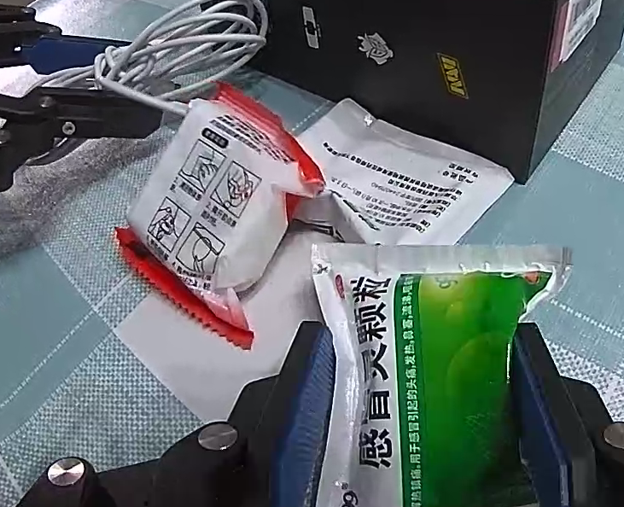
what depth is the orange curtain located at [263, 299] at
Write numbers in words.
Can't see any orange curtain.
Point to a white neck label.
No white neck label in view.
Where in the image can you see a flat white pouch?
[403, 183]
